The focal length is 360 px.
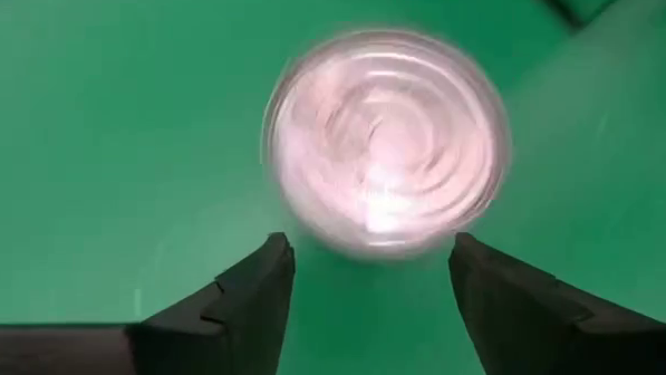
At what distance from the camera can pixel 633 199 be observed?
175 mm

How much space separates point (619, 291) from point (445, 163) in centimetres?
10.0

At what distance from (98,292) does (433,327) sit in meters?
0.139

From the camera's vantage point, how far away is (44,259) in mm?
146

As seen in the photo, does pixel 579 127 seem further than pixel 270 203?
Yes

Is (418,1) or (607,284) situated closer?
(607,284)

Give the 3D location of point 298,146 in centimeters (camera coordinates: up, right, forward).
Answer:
(1.8, -1.6, 16.4)

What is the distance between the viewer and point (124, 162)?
0.517 feet

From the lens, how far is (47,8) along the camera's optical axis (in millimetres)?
170

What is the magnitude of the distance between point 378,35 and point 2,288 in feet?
0.643

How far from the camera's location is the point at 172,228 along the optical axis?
15.3cm

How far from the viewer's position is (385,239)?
6.26 inches

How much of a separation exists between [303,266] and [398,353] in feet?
0.176

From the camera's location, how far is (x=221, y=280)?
0.074 meters

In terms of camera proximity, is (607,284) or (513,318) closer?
(513,318)

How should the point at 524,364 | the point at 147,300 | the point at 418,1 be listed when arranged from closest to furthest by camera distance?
the point at 524,364 < the point at 147,300 < the point at 418,1

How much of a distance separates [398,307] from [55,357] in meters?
0.135

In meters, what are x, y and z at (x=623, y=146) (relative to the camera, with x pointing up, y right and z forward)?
(0.021, 0.148, 0.181)

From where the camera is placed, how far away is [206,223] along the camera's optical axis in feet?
0.508

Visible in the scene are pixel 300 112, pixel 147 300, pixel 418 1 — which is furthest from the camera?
pixel 418 1

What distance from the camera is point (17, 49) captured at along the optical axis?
0.540ft

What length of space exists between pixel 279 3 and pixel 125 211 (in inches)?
4.83

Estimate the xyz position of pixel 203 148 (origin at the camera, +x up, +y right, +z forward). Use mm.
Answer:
(17, -58, 162)
